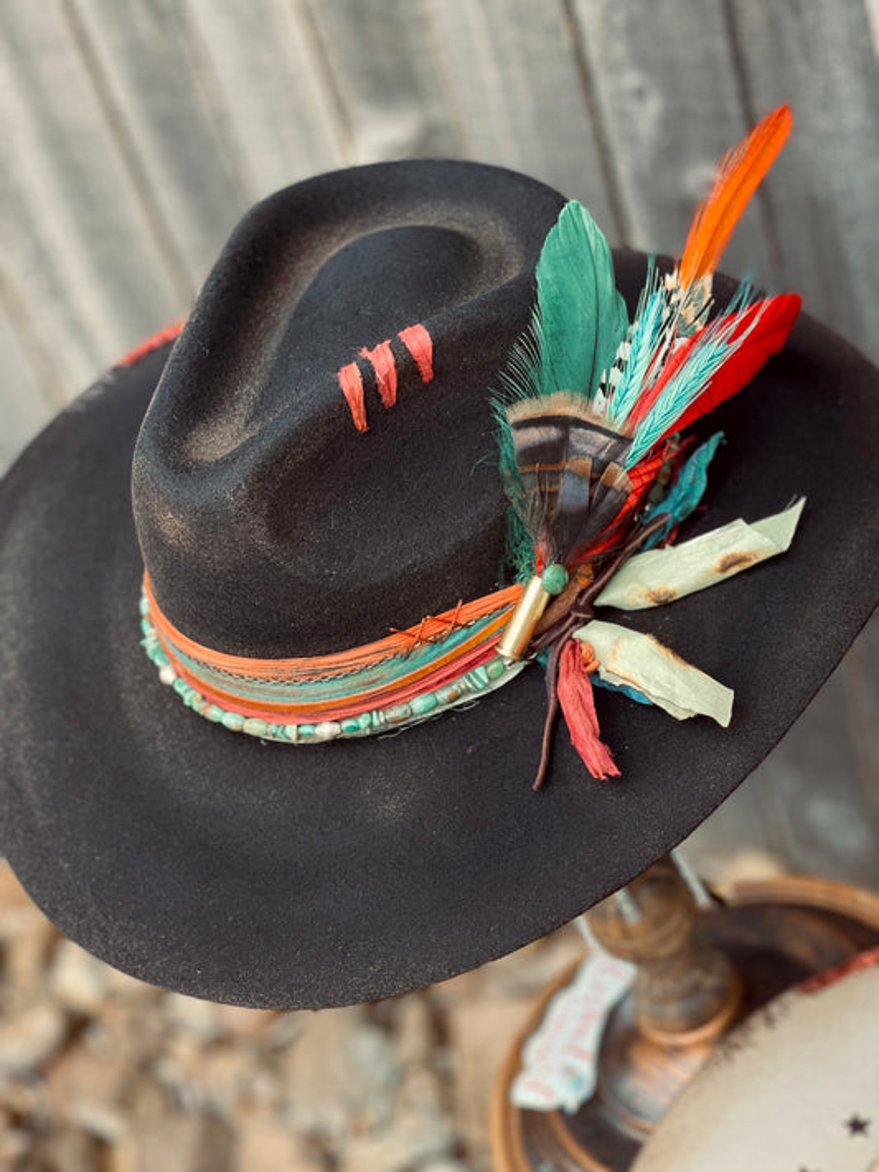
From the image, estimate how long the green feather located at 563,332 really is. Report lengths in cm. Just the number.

12.1

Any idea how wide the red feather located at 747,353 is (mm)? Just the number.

26

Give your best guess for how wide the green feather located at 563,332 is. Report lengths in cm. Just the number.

3.1

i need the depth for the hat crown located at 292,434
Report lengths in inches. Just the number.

25.0

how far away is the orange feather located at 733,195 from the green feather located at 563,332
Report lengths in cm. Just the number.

8.1

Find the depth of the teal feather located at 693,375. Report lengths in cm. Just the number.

65.2

